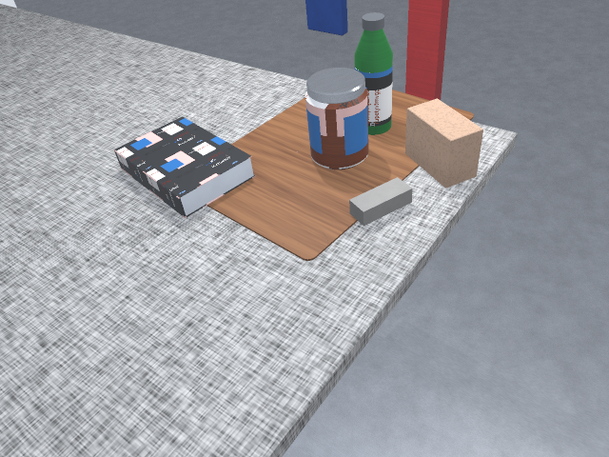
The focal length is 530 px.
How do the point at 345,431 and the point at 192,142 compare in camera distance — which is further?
the point at 345,431

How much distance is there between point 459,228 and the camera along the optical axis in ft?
5.60

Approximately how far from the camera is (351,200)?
64.4cm

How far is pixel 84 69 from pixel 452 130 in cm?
79.8

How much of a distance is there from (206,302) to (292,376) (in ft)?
0.45

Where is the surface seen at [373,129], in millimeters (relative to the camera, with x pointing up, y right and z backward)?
(149, 103, -785)

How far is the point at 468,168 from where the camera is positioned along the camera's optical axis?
2.219 feet

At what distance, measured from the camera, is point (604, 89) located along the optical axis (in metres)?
2.27

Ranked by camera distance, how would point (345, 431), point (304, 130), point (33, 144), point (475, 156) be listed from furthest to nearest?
1. point (345, 431)
2. point (33, 144)
3. point (304, 130)
4. point (475, 156)

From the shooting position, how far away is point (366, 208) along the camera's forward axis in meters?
0.63

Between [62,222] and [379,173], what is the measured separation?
433mm

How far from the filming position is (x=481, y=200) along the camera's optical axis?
1.80 meters

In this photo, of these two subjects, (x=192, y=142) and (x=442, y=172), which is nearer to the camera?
(x=442, y=172)

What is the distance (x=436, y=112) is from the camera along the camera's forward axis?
683 mm

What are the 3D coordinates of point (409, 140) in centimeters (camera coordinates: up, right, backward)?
(12.1, 14.5, -72.2)

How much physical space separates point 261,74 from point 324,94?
1.211 ft

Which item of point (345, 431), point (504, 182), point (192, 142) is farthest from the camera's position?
point (504, 182)

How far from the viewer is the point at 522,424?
3.948 feet

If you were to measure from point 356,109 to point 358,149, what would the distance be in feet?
0.20

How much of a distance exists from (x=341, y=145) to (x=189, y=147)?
8.60 inches

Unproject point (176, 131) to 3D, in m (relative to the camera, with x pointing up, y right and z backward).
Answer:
(0.144, -0.191, -0.785)

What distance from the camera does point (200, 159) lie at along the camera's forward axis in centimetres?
72.3
